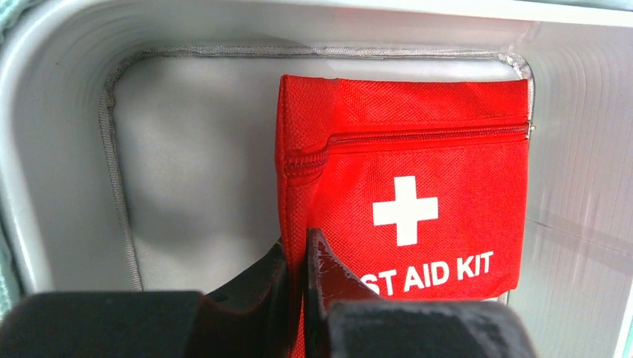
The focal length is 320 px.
Centering the tool tip on the red pouch at [401, 153] calls for a sideways translation of 49 millimeters to the right.
Along the gripper's pointing direction, the red pouch at [401, 153] lies ahead of the fingertips by 40 millimeters.
